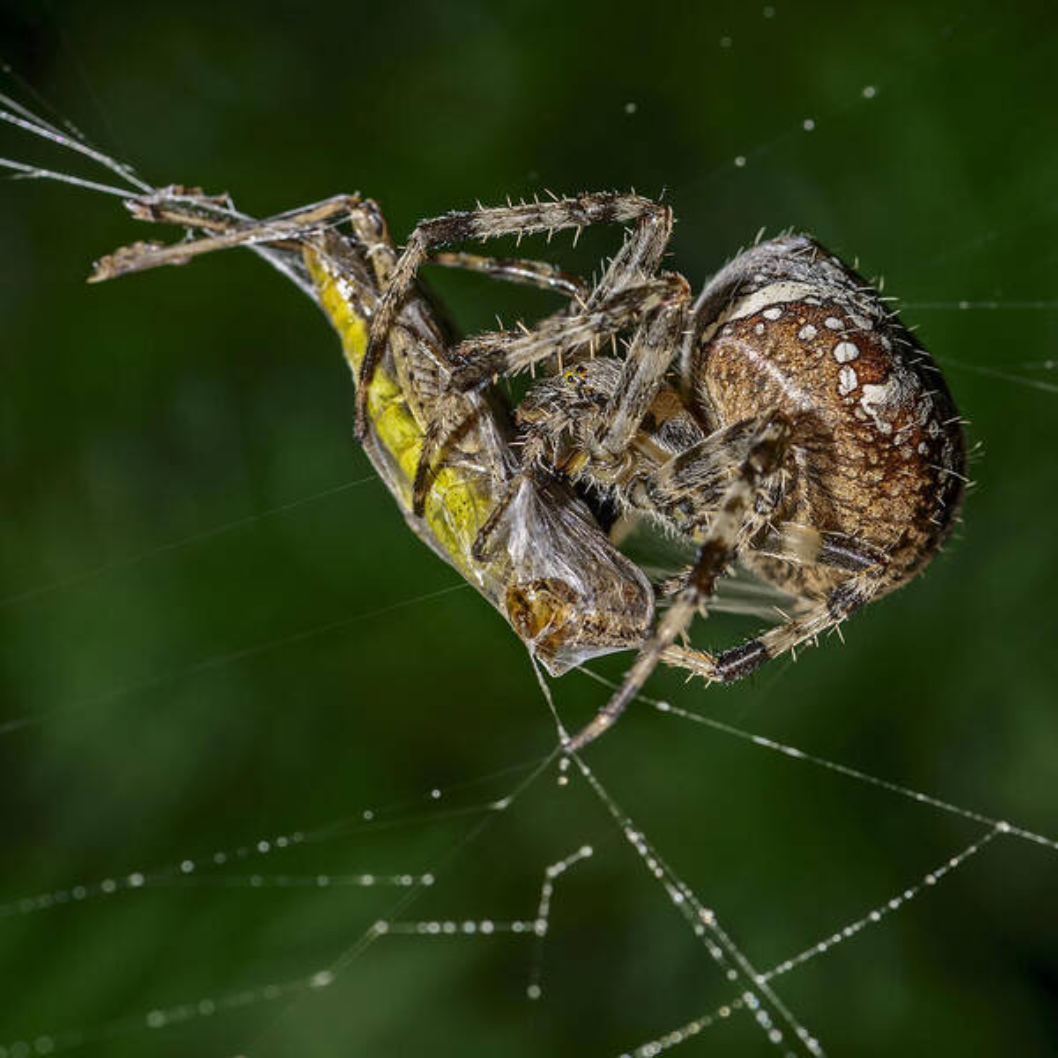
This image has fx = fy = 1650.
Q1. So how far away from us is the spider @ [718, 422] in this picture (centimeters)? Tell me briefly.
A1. 7 centimetres.

